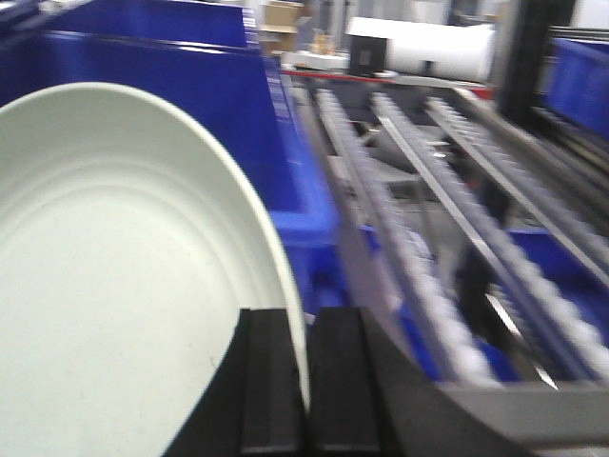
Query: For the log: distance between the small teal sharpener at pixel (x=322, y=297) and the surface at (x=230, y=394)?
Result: The camera can't see the small teal sharpener from here.
